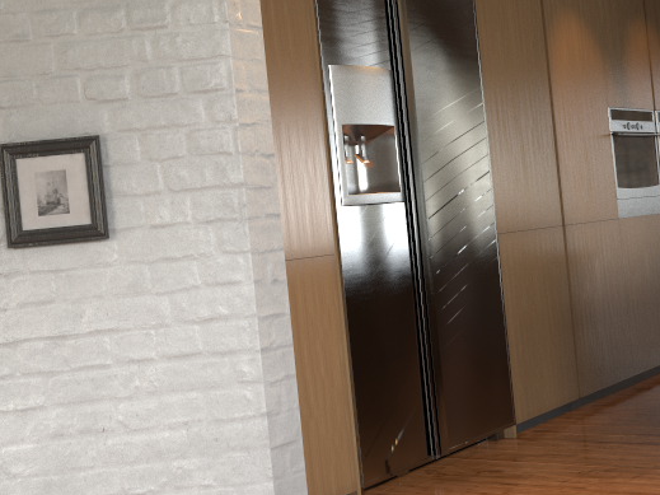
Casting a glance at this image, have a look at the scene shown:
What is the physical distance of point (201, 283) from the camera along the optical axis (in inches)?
148

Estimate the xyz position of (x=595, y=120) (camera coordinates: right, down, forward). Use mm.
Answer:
(1839, -880, 7760)

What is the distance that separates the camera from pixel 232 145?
3.76 m

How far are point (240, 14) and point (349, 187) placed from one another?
2.00 meters

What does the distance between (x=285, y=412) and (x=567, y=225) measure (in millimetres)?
3905

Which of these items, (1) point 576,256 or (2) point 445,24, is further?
(1) point 576,256

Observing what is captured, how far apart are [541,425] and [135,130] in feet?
12.9

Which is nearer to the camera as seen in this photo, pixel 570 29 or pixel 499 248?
pixel 499 248

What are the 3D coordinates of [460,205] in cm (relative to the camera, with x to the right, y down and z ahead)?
(73, -23, 623)

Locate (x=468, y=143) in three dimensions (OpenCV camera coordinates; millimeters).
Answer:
(783, -590, 6347)

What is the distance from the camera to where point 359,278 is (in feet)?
17.8

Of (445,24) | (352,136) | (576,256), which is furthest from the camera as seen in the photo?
(576,256)

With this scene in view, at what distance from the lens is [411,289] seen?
19.0ft

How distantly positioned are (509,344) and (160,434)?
325 centimetres

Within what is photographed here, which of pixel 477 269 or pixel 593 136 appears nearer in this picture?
pixel 477 269

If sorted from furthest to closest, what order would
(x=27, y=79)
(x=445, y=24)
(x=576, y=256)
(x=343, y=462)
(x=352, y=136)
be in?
(x=576, y=256) > (x=445, y=24) > (x=352, y=136) > (x=343, y=462) > (x=27, y=79)

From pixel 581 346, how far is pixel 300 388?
289cm

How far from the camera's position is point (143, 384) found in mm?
3752

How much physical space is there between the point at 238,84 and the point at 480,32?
10.2 feet

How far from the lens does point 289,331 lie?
3.90 m

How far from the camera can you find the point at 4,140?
3.72 m

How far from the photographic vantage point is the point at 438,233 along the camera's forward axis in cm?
603

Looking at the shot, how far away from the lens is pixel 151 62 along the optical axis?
3.74m
